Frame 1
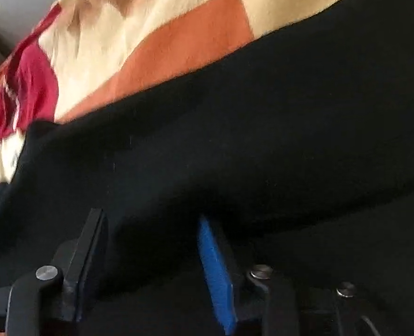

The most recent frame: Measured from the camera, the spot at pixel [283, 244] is 4.6 inches away.
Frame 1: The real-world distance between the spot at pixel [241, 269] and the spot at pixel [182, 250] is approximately 2.1 inches.
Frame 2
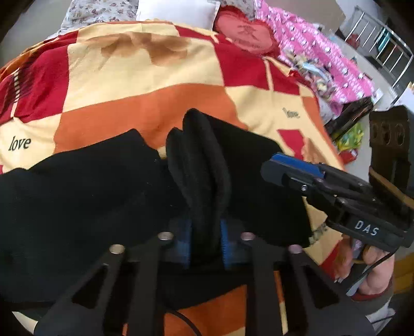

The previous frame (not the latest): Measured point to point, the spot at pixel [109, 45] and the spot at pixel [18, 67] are 8.6 inches apart.
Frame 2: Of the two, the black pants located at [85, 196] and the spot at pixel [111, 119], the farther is the spot at pixel [111, 119].
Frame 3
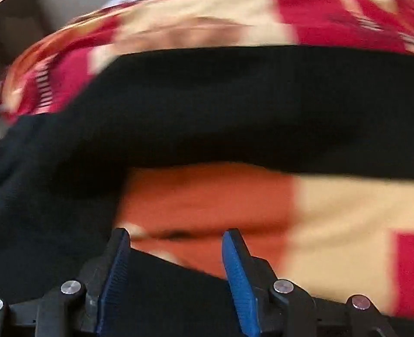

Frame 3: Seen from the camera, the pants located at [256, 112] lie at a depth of 8.5 inches.
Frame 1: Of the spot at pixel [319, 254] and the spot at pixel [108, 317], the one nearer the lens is the spot at pixel [319, 254].
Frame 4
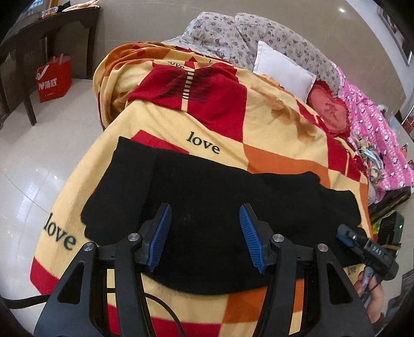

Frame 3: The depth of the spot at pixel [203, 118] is 8.5 inches.
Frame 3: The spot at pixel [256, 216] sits 7.9 inches from the camera.
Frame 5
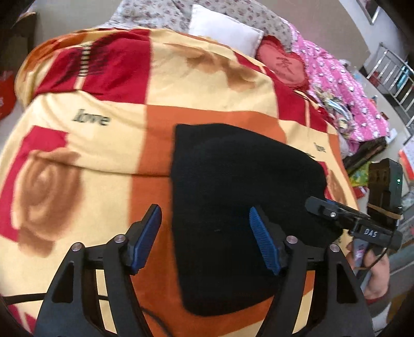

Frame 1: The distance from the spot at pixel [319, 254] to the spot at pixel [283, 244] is 0.7 inches.
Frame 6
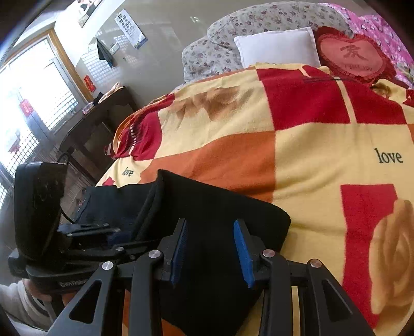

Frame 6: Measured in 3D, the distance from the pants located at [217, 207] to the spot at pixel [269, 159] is 3.7 inches.
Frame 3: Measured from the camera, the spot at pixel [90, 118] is 8.8 inches away.
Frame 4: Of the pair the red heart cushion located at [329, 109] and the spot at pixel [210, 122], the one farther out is the red heart cushion located at [329, 109].
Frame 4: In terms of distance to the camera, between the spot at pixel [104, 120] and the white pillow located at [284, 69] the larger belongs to the white pillow located at [284, 69].
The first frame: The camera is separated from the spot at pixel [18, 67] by 14.4 inches.
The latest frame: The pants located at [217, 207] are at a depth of 5.8 inches.
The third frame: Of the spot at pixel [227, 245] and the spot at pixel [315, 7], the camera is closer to the spot at pixel [227, 245].
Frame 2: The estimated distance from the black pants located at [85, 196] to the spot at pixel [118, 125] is 3.8 inches.
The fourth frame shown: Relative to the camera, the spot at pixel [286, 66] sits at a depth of 25.7 inches.
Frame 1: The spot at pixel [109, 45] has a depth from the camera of 10.7 inches.
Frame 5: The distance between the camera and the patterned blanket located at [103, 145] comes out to 5.9 inches.
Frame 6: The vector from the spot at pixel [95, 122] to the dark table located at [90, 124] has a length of 2.2 inches.
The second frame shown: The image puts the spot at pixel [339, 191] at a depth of 3.1 inches.
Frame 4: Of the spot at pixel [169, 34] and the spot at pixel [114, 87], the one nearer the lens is the spot at pixel [114, 87].
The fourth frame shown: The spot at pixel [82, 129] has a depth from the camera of 30.7 inches.
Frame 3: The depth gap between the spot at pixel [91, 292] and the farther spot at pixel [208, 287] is 3.8 inches.
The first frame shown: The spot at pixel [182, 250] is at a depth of 5.2 inches.
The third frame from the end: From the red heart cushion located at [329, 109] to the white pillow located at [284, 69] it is 15.3 inches.
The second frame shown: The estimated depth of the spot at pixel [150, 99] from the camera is 7.2 inches.
